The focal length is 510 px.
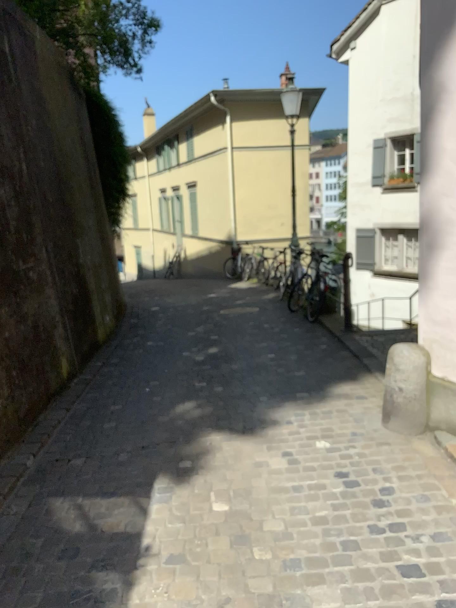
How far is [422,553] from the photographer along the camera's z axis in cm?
214

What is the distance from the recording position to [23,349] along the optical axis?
12.6 feet

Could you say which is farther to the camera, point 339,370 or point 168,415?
point 339,370

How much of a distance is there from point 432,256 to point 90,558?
2.45m

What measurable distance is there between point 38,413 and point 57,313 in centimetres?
113

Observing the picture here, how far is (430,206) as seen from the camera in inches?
121

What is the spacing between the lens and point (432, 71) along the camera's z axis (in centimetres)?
298

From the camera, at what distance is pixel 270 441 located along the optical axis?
3303mm

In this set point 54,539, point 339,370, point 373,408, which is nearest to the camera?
point 54,539

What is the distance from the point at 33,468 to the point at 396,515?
216 cm

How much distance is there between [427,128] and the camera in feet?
9.94

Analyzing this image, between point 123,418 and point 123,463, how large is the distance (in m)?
0.81

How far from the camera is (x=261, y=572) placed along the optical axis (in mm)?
2096

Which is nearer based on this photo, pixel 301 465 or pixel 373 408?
pixel 301 465

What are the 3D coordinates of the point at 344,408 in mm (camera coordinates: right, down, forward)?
(851, 783, 3779)

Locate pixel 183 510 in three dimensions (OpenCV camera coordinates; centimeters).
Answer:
(-23, 105, 259)

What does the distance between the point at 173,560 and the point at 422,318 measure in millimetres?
2045

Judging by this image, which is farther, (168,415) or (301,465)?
(168,415)

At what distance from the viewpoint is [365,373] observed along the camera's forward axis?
15.2ft

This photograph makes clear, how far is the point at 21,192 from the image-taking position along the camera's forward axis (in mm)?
4402

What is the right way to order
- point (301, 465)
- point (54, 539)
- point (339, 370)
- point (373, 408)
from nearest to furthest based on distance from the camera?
point (54, 539) < point (301, 465) < point (373, 408) < point (339, 370)

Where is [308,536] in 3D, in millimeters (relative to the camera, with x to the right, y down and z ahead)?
(358, 1052, 2299)

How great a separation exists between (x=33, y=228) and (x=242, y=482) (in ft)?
10.1
